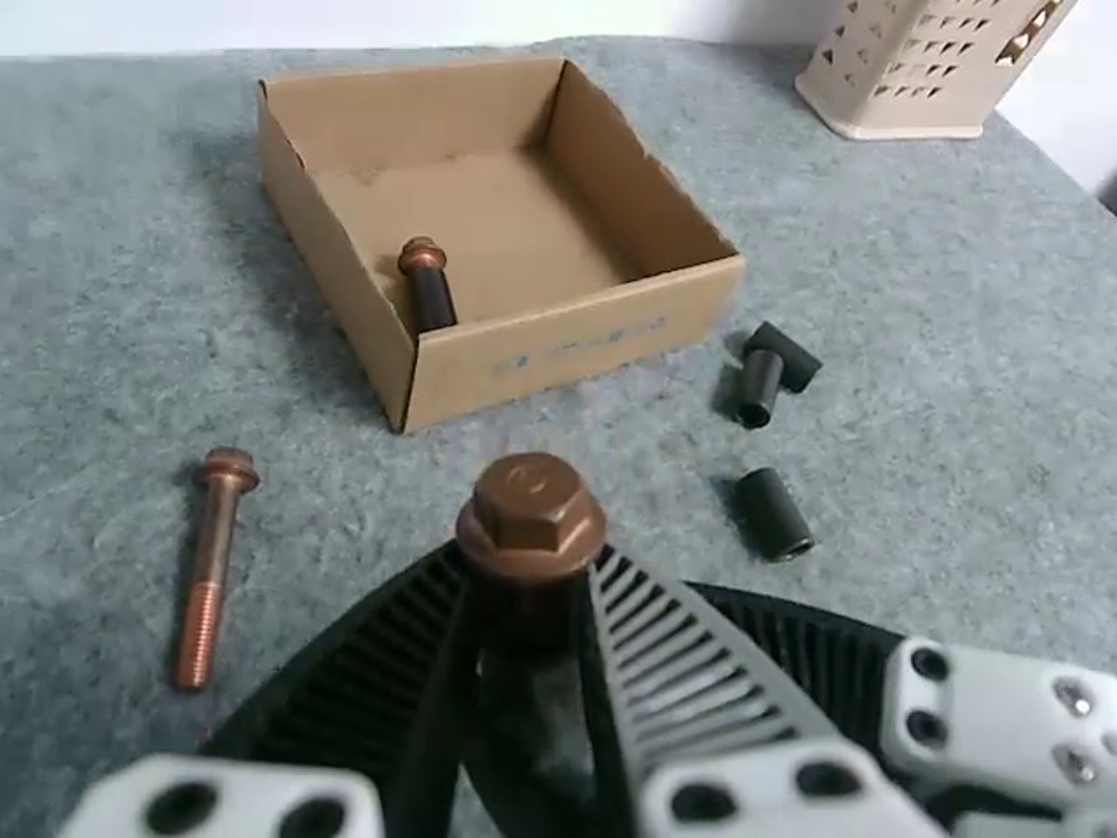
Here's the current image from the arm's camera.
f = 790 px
required jaw opening for the copper bolt at x=527, y=510:
2 cm
the box at x=576, y=350 vs the loose bolt at x=206, y=585 farther:
The box
the box at x=576, y=350 measured width:
16 cm
larger camera distance the white perforated holder at x=917, y=60 or the copper bolt at x=527, y=510:
The white perforated holder
